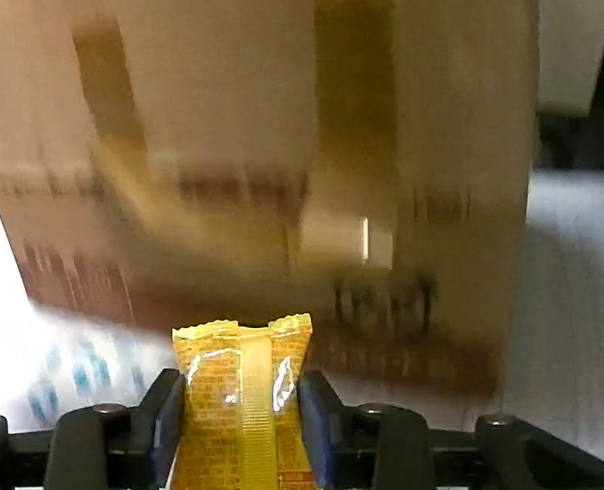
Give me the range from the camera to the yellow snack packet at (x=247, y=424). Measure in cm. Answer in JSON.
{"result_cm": 12.5}
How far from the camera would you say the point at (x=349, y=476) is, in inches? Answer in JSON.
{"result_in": 3.6}
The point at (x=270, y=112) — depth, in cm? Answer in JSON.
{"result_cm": 20.2}
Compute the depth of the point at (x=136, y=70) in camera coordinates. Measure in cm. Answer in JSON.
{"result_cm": 21.4}
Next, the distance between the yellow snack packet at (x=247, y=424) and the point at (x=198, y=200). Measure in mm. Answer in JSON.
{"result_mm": 129}
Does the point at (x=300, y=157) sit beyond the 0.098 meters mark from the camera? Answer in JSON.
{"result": true}
